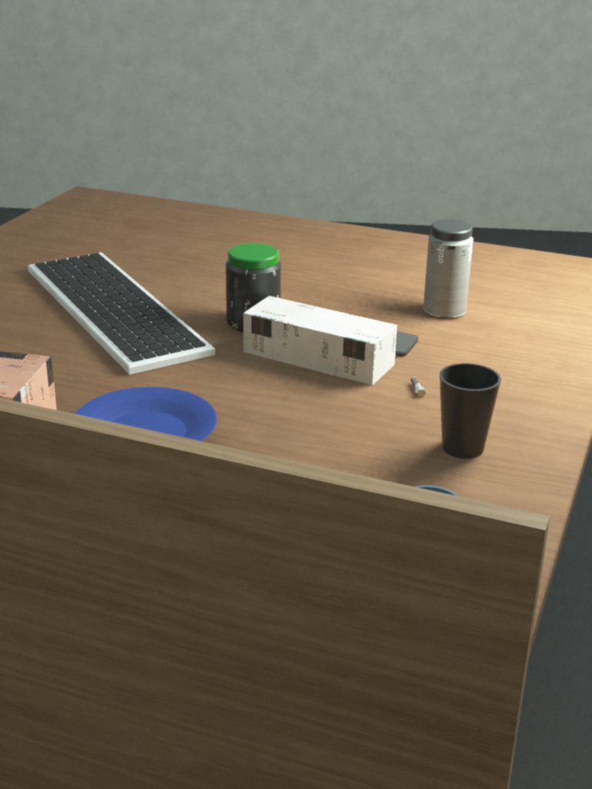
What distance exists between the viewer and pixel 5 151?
15.503 ft

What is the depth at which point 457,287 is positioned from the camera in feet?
5.402

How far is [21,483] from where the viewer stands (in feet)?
3.231

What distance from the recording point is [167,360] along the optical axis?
4.955 feet

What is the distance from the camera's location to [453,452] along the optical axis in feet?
4.298

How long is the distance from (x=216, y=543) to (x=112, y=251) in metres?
1.082

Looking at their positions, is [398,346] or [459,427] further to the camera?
[398,346]

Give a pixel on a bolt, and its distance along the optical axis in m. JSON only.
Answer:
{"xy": [418, 388], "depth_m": 1.442}

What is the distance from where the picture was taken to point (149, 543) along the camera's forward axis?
3.148 feet

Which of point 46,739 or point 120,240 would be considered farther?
point 120,240

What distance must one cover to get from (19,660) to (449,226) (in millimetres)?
899

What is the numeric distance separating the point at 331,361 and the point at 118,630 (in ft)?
1.905

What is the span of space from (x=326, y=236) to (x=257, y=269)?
0.459 meters

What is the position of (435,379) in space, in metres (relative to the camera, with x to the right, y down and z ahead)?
(0.191, -0.021, 1.495)

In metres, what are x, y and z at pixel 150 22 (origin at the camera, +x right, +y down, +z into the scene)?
(-0.589, -1.508, 4.425)

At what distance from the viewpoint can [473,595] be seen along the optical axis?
33.75 inches

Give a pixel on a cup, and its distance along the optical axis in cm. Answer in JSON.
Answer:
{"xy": [466, 407], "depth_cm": 126.9}

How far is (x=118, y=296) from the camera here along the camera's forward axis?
1.692 meters

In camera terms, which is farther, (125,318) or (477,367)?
(125,318)
